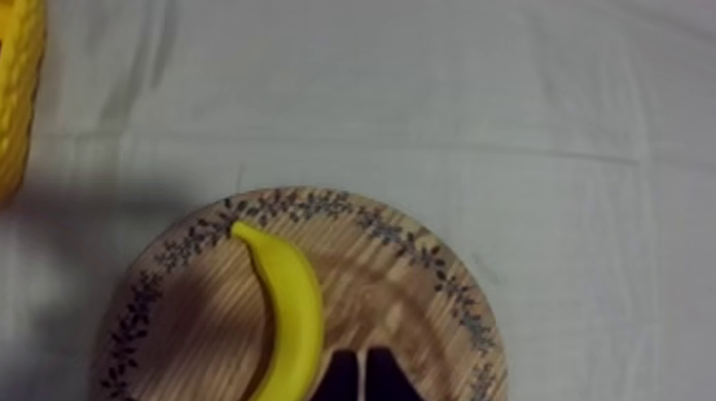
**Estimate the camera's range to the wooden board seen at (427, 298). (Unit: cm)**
It's about 42.4 centimeters away.

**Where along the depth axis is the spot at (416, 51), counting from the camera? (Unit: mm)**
About 499 millimeters.

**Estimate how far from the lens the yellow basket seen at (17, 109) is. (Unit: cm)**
30.4 centimeters from the camera.

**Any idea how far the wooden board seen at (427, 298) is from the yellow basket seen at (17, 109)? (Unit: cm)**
Estimated: 36.7 centimeters.

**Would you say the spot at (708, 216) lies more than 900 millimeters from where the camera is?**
Nope.

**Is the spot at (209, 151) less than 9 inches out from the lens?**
Nope.

